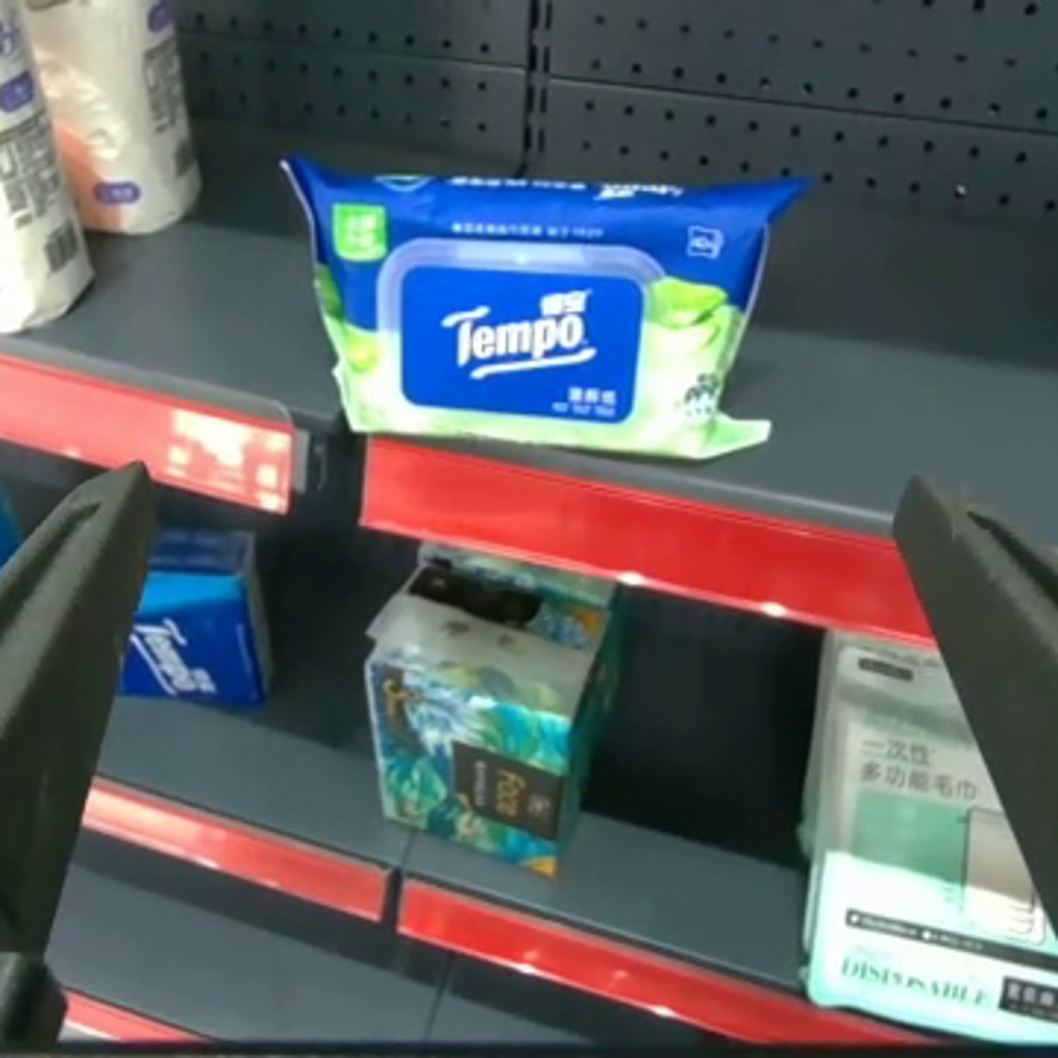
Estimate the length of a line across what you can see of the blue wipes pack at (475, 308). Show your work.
Real span: about 17.2 cm
Edges: (321, 302), (744, 320)
Span in pixels = sqrt((744 - 321)^2 + (320 - 302)^2) = 423 px
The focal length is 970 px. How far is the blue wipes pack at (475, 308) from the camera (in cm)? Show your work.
Depth = focal length * real span / span in pixels = 970 * 17.2 / 423 = 39.4 cm
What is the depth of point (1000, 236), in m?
0.548
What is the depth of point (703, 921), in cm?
66.5
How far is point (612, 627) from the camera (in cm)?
63.7
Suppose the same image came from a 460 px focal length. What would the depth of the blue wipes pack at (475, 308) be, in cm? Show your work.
Depth = focal length * real span / span in pixels = 460 * 17.2 / 423 = 18.7 cm
